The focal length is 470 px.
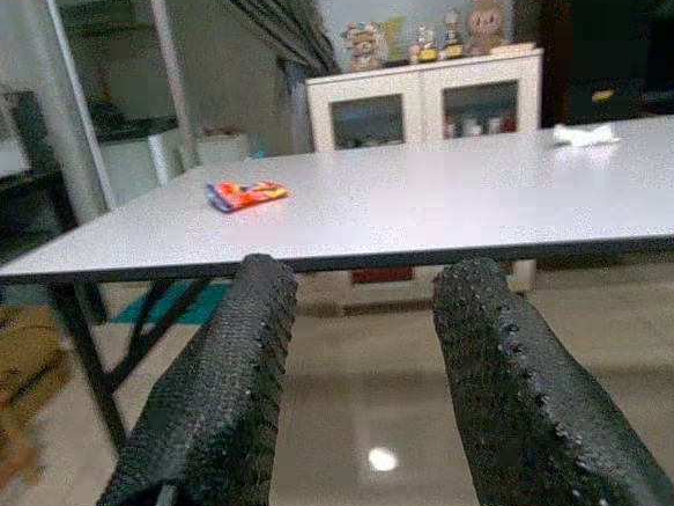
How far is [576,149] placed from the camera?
81.0cm

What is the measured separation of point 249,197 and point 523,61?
938 millimetres

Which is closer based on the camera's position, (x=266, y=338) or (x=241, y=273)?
(x=266, y=338)

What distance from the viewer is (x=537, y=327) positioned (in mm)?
74

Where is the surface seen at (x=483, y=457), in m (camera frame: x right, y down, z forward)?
(0.024, 0.033, 0.076)

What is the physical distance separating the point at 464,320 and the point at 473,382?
1.3cm

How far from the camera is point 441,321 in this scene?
10.6cm

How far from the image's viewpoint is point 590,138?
83.3 cm

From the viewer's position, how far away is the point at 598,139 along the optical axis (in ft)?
2.718

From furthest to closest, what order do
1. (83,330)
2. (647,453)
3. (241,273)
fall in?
(83,330), (241,273), (647,453)

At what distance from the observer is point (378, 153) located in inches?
38.80

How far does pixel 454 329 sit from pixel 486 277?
0.013 metres

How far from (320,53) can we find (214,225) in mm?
1079

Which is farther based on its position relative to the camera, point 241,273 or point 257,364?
point 241,273

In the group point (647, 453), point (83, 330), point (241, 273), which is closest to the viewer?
point (647, 453)

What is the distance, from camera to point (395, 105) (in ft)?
4.445

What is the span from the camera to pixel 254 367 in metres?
0.065

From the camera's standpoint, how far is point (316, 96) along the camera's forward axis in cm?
135.4

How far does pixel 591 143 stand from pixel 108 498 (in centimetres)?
93.8

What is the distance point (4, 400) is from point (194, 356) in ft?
4.044

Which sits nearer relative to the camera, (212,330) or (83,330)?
(212,330)

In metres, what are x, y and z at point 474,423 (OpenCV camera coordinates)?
(0.023, 0.029, 0.080)

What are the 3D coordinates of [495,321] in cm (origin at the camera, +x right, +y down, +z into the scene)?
(2.6, 1.1, 7.6)
